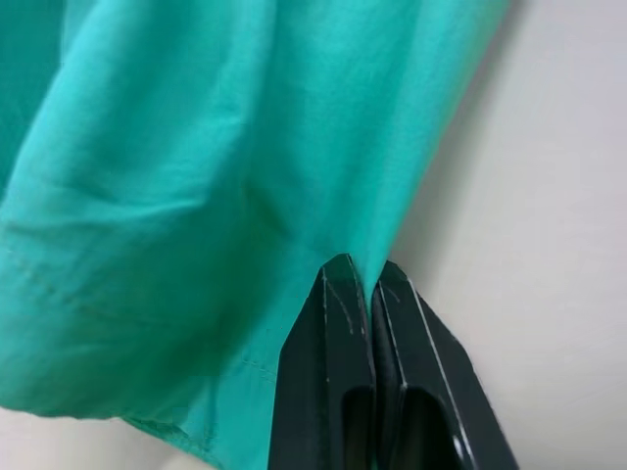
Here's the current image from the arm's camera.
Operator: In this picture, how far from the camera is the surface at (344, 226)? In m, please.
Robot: The depth is 0.095 metres.
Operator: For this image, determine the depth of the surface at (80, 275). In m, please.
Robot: I'd estimate 0.067 metres.
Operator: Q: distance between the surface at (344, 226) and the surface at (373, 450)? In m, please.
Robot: 0.049 metres or so.
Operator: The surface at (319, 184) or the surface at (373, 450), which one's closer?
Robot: The surface at (373, 450).
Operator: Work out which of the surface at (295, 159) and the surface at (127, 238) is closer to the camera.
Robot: It's the surface at (127, 238).
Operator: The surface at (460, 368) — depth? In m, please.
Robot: That's 0.062 metres.
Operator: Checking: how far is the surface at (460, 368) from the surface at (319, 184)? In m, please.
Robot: I get 0.054 metres.
